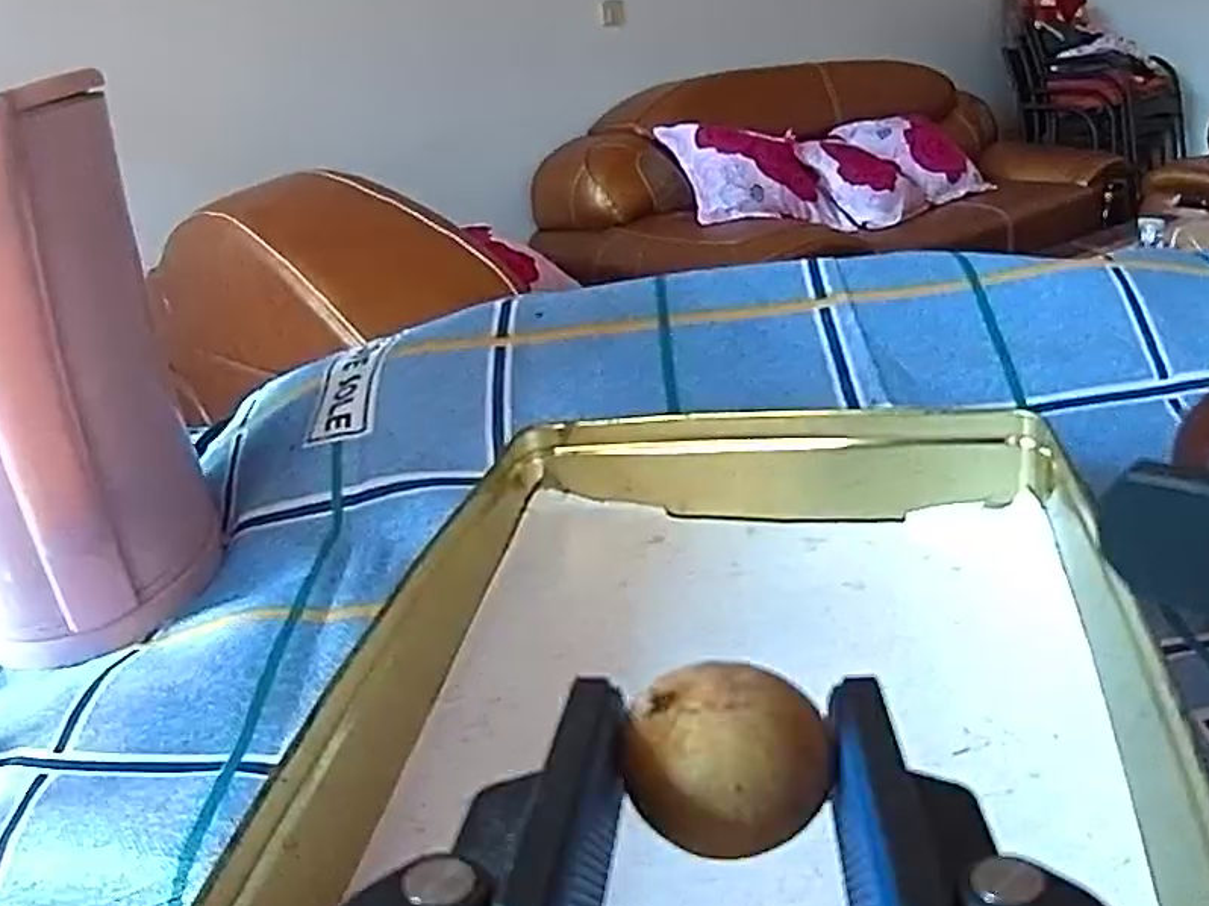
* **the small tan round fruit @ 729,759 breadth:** 2.4 cm
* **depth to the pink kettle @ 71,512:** 26.9 cm
